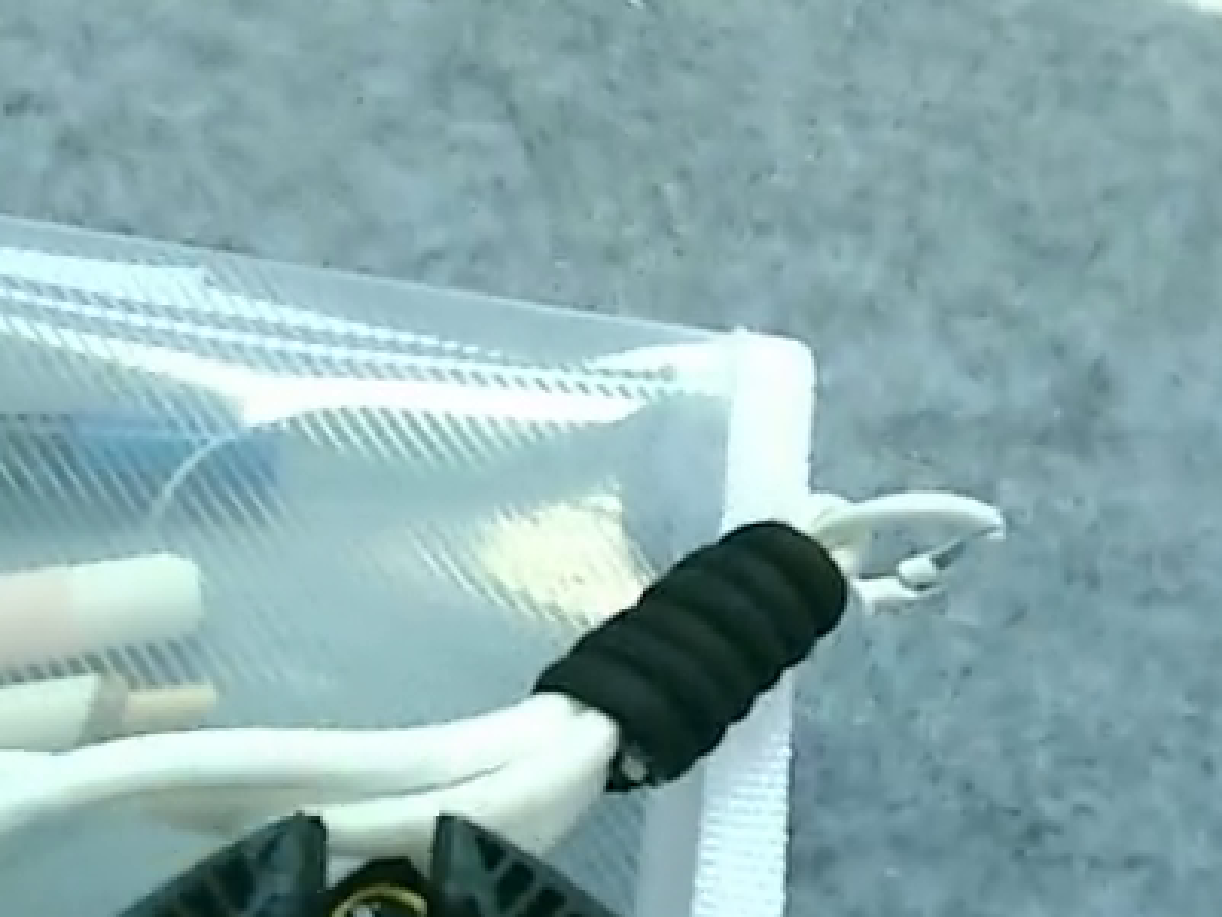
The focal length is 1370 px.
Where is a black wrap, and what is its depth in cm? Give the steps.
Location: (696, 644)
Endpoints: (651, 586), (748, 710)
Apparent size = √((748 − 651)² + (710 − 586)²) = 157 px
Real size ≈ 1.7 cm
Distance from the camera = focal length × real size ÷ apparent size = 1370 × 1.7 ÷ 157 = 14.8 cm
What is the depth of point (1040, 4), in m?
0.240
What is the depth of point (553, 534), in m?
0.184
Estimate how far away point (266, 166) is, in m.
0.208
